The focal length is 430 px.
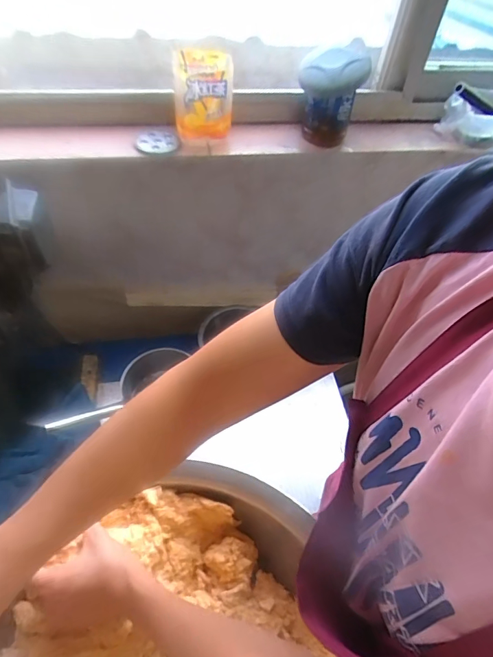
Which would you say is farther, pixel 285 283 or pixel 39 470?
pixel 285 283

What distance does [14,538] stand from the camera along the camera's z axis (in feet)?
1.05

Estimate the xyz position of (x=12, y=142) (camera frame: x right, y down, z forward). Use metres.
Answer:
(-0.427, -0.339, 0.776)

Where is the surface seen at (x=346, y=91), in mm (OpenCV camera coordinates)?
(172, -409, 732)

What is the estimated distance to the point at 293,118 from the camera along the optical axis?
2.862ft

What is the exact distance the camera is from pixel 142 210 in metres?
0.88

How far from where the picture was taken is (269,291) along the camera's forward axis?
103.1 cm

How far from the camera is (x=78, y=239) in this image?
85.0 cm

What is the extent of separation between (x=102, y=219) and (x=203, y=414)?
652 mm

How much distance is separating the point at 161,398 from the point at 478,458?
238mm

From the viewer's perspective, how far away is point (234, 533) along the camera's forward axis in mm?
531

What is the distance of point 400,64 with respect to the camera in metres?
0.82

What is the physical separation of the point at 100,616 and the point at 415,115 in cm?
100.3

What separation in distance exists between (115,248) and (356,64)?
1.840 feet

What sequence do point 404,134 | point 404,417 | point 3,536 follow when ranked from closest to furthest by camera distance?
1. point 404,417
2. point 3,536
3. point 404,134

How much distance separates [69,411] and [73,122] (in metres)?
0.54

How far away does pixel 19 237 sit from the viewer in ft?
1.90

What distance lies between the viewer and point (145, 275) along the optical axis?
935 millimetres

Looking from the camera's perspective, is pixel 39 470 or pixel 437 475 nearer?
pixel 437 475

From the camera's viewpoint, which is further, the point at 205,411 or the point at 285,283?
the point at 285,283

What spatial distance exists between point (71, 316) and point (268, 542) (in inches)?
25.86

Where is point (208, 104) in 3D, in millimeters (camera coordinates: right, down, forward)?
(-65, -382, 724)

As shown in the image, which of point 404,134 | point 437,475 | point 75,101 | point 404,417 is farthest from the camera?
point 404,134
